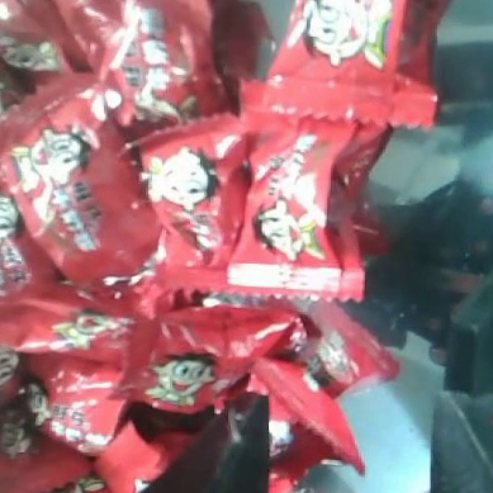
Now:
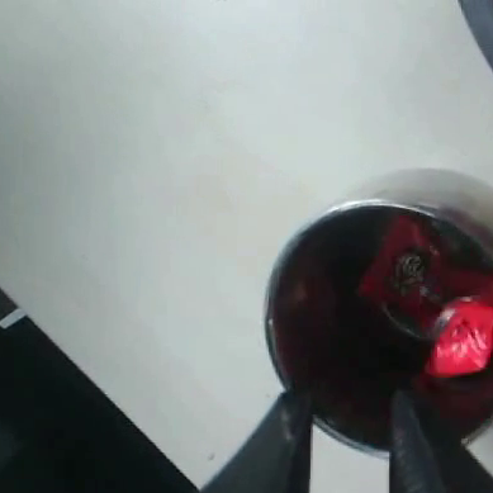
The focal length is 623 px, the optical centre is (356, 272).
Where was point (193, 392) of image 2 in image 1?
out of view
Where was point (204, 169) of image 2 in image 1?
out of view
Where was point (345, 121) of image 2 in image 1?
out of view
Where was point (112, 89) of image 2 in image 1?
out of view
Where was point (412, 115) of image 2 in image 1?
out of view
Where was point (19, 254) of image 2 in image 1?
out of view
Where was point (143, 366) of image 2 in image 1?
out of view
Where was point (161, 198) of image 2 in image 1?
out of view
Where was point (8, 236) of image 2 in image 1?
out of view
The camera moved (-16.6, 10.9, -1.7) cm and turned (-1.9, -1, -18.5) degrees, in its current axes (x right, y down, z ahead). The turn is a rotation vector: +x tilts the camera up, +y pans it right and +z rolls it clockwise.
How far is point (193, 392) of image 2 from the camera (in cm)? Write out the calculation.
Match in image 1: out of view, so can't triangulate
Estimated depth ~ 27.4 cm
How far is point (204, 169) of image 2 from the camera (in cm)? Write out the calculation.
Match in image 1: out of view, so can't triangulate
Estimated depth ~ 24.8 cm
